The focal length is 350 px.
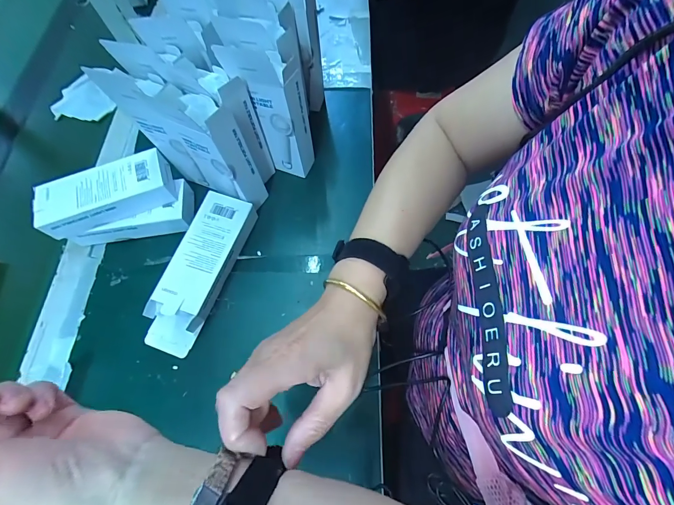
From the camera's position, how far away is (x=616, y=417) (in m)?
0.145

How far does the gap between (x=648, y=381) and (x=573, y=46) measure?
0.639 feet

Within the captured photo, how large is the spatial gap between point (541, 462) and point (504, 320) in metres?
0.072

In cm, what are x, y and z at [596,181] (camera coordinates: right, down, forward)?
(13.2, -3.6, 17.5)

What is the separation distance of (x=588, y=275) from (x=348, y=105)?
20.67 inches

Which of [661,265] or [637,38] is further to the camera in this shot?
[637,38]

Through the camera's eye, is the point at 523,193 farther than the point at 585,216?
Yes

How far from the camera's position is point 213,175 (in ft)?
1.539

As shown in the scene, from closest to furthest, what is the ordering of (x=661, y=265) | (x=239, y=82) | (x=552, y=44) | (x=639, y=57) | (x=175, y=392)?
1. (x=661, y=265)
2. (x=639, y=57)
3. (x=552, y=44)
4. (x=239, y=82)
5. (x=175, y=392)

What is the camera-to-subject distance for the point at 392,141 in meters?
1.157

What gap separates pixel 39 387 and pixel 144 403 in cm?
22.1

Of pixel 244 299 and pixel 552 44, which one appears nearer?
pixel 552 44

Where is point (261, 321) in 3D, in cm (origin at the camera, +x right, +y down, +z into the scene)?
(-9.8, 8.9, 44.7)

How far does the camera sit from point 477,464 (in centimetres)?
31.3

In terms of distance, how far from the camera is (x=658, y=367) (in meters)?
0.138

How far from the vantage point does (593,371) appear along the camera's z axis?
0.517ft

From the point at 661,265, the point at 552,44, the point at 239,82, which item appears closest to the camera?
the point at 661,265

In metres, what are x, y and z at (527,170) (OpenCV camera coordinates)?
(0.118, -0.051, 0.213)

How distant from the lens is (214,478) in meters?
0.197

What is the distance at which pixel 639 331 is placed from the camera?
14.6 cm

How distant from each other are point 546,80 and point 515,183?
0.260 feet

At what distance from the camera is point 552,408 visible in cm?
16.7

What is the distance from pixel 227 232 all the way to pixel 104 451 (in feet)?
0.985
